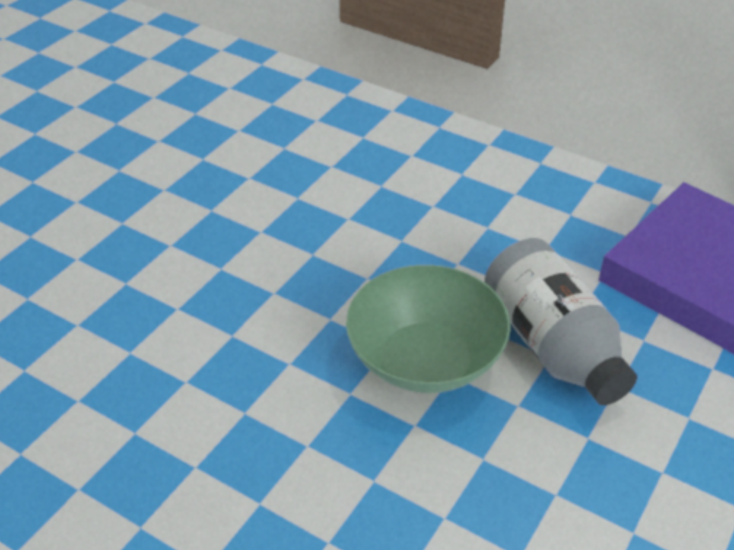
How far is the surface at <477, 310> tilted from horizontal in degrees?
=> 56
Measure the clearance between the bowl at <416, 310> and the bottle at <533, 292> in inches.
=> 0.3
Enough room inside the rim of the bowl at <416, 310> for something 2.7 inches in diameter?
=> yes
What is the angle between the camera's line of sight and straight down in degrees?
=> 46
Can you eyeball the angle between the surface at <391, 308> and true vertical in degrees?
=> 39
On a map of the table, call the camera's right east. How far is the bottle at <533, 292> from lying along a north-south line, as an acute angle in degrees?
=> 24
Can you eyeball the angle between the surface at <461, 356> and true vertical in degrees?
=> 89
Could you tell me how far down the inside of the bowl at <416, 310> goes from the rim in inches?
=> 1.3
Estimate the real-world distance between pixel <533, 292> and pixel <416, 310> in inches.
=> 3.3
